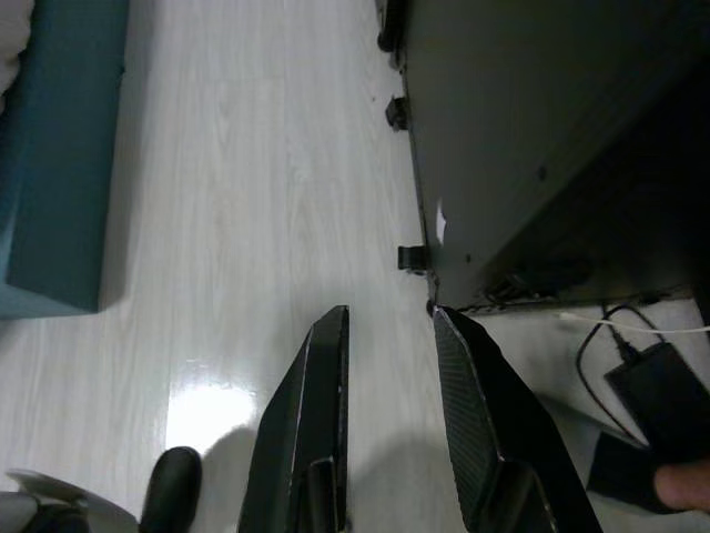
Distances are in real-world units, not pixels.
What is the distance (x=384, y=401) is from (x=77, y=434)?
42.8 centimetres

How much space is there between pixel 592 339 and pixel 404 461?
13.44 inches

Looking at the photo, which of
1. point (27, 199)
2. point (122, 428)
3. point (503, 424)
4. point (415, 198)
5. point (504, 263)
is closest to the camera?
point (503, 424)

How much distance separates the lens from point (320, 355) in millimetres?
84

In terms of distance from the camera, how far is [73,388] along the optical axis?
24.95 inches

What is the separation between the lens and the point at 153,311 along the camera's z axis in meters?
0.676

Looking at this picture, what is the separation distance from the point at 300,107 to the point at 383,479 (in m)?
0.635

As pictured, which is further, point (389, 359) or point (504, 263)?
point (389, 359)

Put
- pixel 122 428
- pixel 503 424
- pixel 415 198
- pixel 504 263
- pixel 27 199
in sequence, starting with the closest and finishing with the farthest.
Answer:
pixel 503 424, pixel 504 263, pixel 27 199, pixel 122 428, pixel 415 198

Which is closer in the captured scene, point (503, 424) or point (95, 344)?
point (503, 424)

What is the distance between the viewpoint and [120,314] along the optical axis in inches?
26.46

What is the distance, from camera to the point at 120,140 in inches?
30.99

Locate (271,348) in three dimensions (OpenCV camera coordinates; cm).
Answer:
(-13.0, 13.1, 66.6)

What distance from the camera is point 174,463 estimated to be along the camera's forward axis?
0.593 metres

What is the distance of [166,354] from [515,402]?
666 mm

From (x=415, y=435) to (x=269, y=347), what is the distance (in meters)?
0.246

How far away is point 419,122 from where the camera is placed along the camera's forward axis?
676 mm

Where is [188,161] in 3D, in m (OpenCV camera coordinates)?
(-0.297, -0.170, 0.779)

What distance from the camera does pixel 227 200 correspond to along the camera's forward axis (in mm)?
752

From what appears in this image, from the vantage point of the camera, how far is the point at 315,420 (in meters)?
0.070

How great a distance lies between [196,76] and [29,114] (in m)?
0.342

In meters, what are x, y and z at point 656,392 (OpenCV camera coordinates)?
(0.416, 0.187, 0.632)
